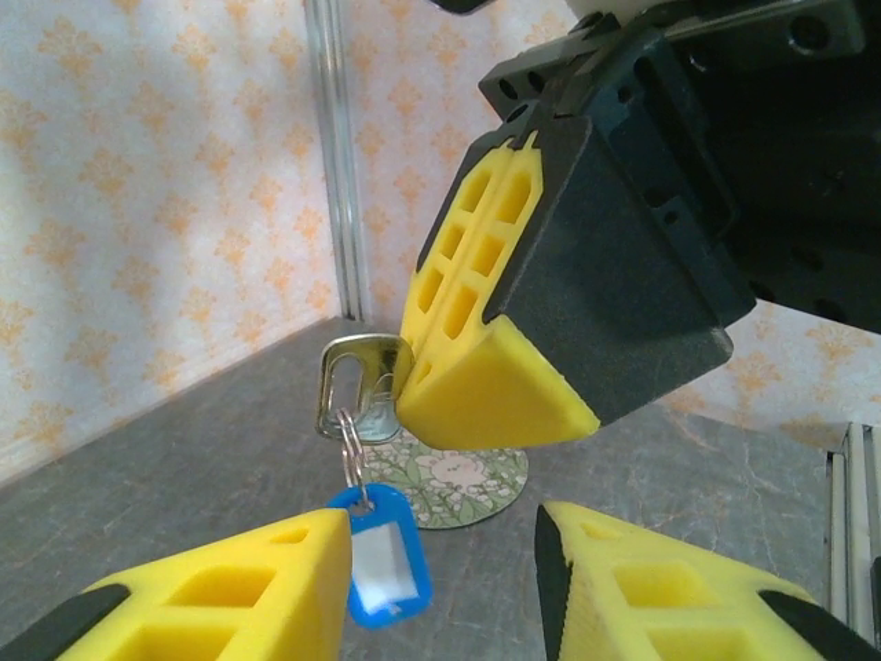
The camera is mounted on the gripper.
- How far is the thin bright blue tag from the fingertips along the camera's axes (x right, y down, z forward)? Express x, y, z in centimeters as the signed offset from the fingertips to it.
= (-1.1, 2.4, 2.7)
- Please provide the x, y, z coordinates, in centimeters, of the key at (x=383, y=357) in a frame centered at the closed fingertips of the gripper and aligned with the camera (x right, y down, z forward).
= (-1.2, -2.9, 2.1)
